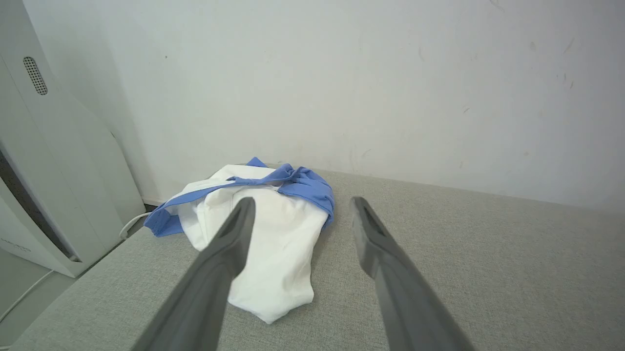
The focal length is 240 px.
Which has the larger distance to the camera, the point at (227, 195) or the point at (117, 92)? the point at (117, 92)
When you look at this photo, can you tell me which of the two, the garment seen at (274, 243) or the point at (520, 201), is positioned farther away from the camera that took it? the point at (520, 201)
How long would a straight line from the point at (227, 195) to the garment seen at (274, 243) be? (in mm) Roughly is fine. 91 mm
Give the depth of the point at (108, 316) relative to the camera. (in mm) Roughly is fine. 229 mm
